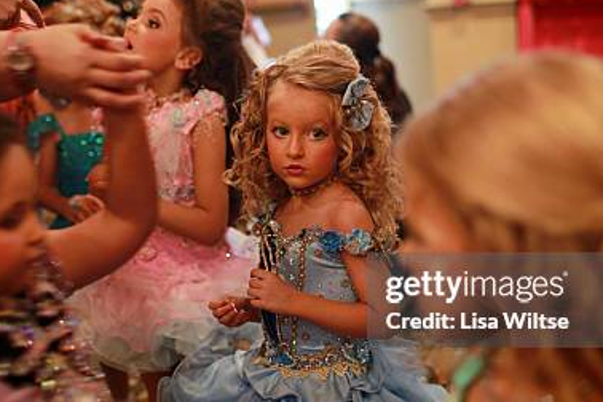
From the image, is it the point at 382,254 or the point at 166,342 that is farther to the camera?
the point at 166,342

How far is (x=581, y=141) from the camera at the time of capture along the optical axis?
587 millimetres

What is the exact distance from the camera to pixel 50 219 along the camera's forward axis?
3.41 feet

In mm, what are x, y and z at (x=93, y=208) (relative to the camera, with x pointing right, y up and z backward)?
(-237, -8, -1022)

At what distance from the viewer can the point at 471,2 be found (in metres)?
1.18

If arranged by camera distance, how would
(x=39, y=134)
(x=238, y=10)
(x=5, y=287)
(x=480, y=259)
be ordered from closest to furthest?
(x=480, y=259)
(x=5, y=287)
(x=39, y=134)
(x=238, y=10)

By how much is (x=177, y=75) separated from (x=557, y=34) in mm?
551

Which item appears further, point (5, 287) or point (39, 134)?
point (39, 134)

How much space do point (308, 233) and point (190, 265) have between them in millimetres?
354

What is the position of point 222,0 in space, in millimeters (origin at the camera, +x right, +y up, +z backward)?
(-116, 295, -1326)

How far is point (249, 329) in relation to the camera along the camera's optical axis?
4.42 ft

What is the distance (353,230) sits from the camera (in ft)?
3.74

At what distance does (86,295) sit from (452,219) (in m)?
0.92

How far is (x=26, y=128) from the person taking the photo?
977 mm

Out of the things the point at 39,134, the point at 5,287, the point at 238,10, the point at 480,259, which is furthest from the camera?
the point at 238,10

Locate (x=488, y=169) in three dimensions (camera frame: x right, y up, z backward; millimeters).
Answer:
(126, 21, -610)

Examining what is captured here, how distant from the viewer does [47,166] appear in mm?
1177

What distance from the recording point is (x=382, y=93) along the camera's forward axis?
1399 millimetres

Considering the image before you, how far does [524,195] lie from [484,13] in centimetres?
60

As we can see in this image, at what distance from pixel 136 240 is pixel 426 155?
0.32 meters

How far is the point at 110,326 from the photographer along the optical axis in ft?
4.70

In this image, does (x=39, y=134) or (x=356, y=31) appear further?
(x=356, y=31)

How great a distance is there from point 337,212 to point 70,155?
45 cm
